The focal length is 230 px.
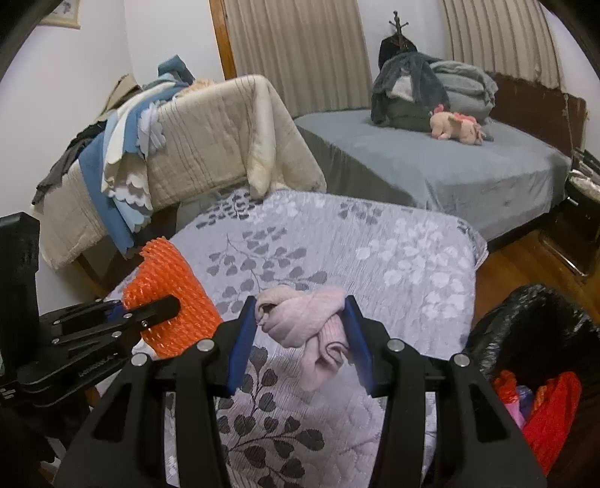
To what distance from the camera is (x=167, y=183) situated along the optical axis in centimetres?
53.4

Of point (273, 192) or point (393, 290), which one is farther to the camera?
point (273, 192)

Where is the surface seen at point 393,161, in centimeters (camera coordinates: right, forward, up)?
(31.3, 69.9, 28.7)

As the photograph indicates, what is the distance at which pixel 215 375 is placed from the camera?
0.064m

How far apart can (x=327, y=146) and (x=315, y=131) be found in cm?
28.3

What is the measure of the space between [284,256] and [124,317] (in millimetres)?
264

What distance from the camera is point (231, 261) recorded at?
373 mm

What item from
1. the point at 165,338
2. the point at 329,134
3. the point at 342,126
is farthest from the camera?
the point at 342,126

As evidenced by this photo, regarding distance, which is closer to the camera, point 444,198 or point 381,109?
point 444,198

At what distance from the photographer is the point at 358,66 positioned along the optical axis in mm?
1951

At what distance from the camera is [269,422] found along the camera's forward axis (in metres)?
0.171

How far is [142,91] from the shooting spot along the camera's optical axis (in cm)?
52.8

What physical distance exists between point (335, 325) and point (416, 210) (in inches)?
14.36

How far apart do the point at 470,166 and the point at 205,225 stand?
87.7 cm

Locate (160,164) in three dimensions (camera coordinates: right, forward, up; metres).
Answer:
(-0.372, 0.497, 0.216)

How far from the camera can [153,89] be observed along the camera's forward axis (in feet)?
1.551

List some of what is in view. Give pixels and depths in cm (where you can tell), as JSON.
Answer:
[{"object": "knotted pale pink rag", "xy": [300, 322], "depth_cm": 10.7}, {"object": "black trash bag", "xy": [532, 322]}, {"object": "quilt", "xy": [394, 255], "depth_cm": 31.6}]

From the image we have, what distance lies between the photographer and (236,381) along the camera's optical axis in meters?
0.070
